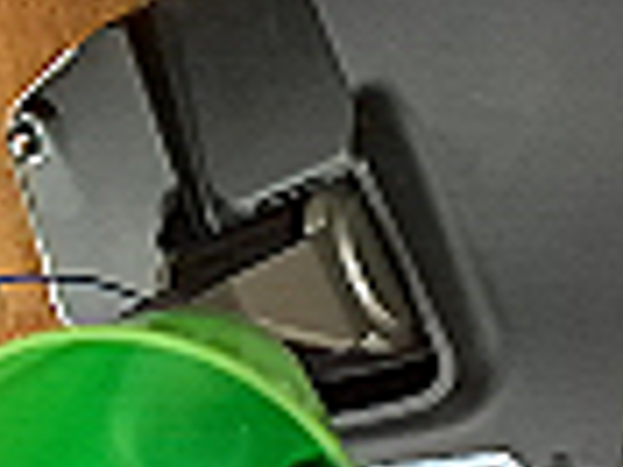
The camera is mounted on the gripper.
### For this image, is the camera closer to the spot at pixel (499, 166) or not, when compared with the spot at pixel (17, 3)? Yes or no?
Yes

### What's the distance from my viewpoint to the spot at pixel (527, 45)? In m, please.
The camera is 0.423 m from the spot at pixel (527, 45).

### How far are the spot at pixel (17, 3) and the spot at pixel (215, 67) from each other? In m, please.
Roughly 0.604 m.

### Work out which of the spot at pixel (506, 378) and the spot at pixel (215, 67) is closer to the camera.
It looks like the spot at pixel (506, 378) is nearer.

